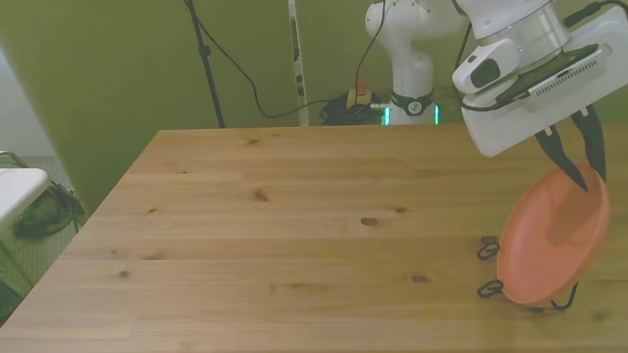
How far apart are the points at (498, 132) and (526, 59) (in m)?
0.09
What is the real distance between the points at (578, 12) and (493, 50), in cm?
10.7
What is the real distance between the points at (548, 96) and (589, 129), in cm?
6.5
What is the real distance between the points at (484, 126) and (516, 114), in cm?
3.7
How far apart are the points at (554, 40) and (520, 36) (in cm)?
3.5
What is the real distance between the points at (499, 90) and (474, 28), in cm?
7.2
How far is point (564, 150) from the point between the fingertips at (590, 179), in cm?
5.7
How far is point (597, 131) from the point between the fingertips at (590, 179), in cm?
6.3
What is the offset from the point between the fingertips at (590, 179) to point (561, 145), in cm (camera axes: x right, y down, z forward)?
-4.4, -4.0, -2.1
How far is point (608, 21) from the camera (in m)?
0.44
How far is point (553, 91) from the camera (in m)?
0.46
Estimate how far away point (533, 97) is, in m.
0.47
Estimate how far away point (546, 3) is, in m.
0.42
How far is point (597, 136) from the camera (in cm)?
48.0
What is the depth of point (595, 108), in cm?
47.2
